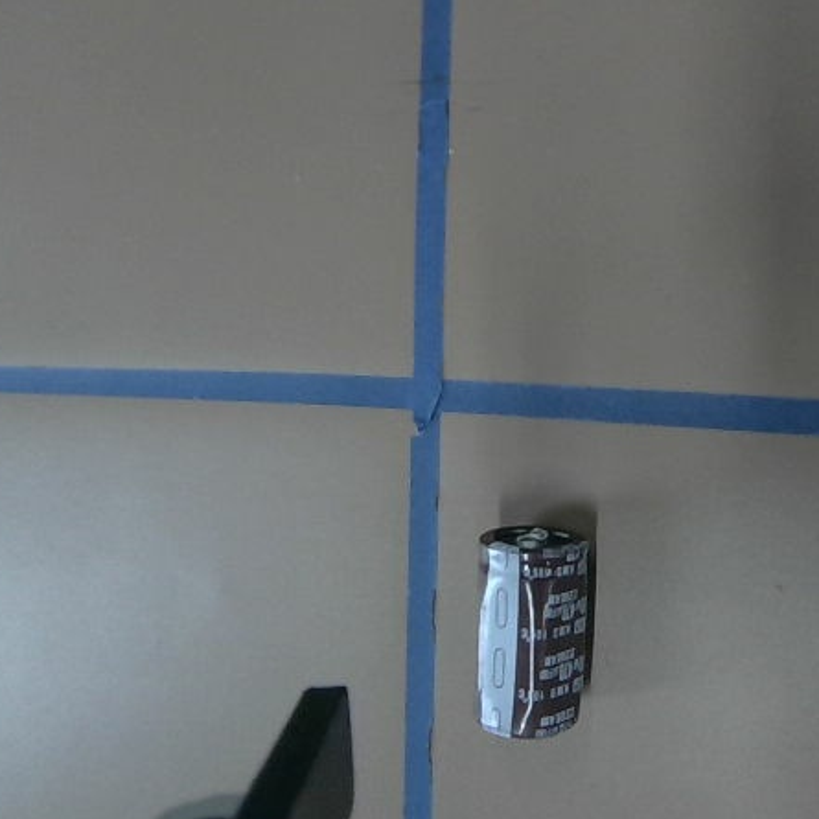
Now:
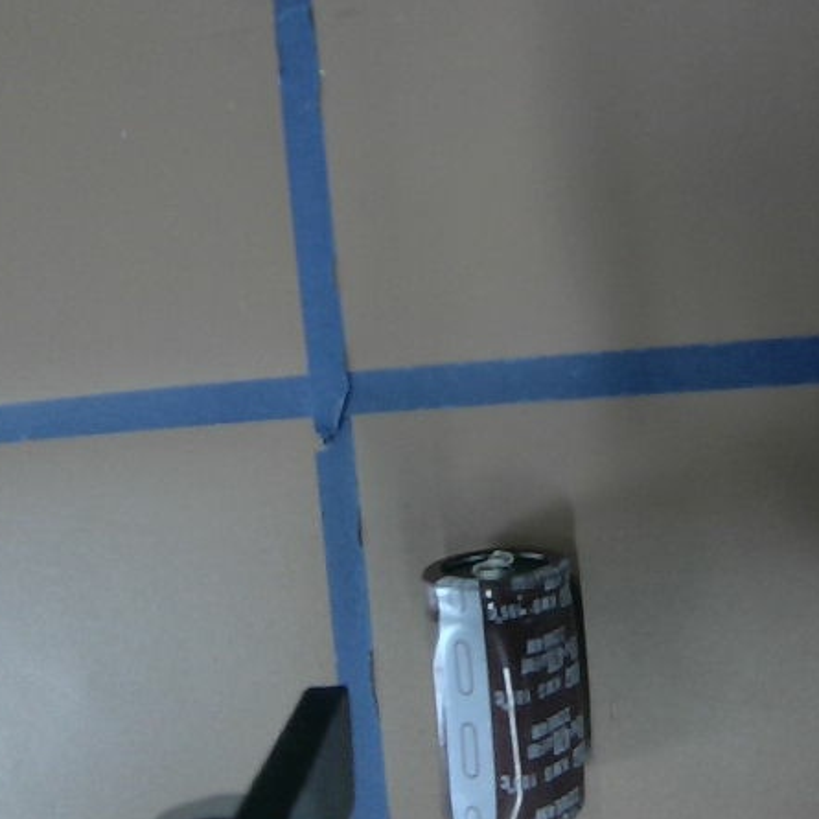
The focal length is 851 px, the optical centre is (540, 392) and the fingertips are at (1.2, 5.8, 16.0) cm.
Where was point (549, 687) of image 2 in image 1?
[561, 631]
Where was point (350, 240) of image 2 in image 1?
[457, 281]
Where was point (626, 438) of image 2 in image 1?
[646, 458]
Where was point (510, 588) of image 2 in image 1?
[542, 555]
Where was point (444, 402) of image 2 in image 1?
[511, 411]
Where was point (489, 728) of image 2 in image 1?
[515, 654]
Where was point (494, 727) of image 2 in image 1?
[518, 653]
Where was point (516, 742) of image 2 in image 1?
[532, 666]
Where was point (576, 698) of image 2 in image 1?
[581, 642]
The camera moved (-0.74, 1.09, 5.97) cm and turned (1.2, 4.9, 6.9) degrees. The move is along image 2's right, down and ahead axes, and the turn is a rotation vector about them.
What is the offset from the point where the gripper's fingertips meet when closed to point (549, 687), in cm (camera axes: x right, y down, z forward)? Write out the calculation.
Match in image 1: (561, 631)
Lens distortion: small
Without the rotation = (561, 631) rotated by (-1.2, -4.9, -6.9) degrees = (518, 650)
Shift in y = 650 - 687 = -37 px
Pixels from centre = 650 - 392 = 258 px
Depth = (focal length * move down - pixels from centre * move ahead) / shift = (851 * 1.09 - 258 * 5.97) / (-37) = (927.59 - 1540.26) / (-37) = -612.67 / (-37) = 16.6 cm
Right of the camera = (x - centre x) * depth / focal length = (549 - 540) * 16.6 / 851 = 0.2 cm
Down from the camera = (y - centre y) * depth / focal length = (687 - 392) * 16.6 / 851 = 5.8 cm
Offset = (right, down, depth) - fingertips = (0.2, 5.8, 16.6) - (1.2, 5.8, 16.0) = (-1.0, 0.0, 0.6) cm
Would the fingertips close on that exact spot? yes
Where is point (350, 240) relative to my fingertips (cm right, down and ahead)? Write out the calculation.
Match in image 1: (457, 281)
Lens distortion: small
Without the rotation = (457, 281) rotated by (-1.2, -4.9, -6.9) degrees = (371, 313)
Shift in y = 313 - 240 = 73 px
Pixels from centre = 313 - 392 = -79 px
Depth = (focal length * move down - pixels from centre * move ahead) / shift = (851 * 1.09 - (-79) * 5.97) / 73 = (927.59 - (-471.63)) / 73 = 1399.22 / 73 = 19.2 cm
Right of the camera = (x - centre x) * depth / focal length = (350 - 540) * 19.2 / 851 = -4.3 cm
Down from the camera = (y - centre y) * depth / focal length = (240 - 392) * 19.2 / 851 = -3.4 cm
Offset = (right, down, depth) - fingertips = (-4.3, -3.4, 19.2) - (1.2, 5.8, 16.0) = (-5.5, -9.2, 3.2) cm
Would the fingertips close on that exact spot? no
